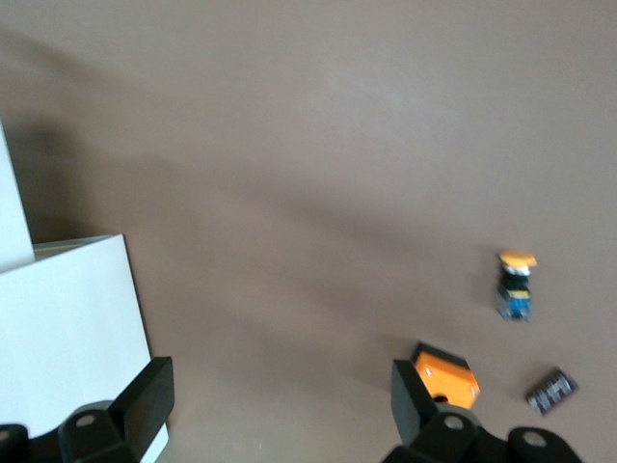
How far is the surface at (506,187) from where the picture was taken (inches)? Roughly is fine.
The surface at (506,187) sits about 18 in away.
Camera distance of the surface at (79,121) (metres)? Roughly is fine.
Close to 0.52 m.
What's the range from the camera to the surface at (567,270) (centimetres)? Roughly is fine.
It's about 47 cm away.
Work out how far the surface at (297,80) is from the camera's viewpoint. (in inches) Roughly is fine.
That's 18 in.
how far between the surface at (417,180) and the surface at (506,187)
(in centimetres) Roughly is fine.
About 11 cm.
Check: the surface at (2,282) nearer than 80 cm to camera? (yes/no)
Yes
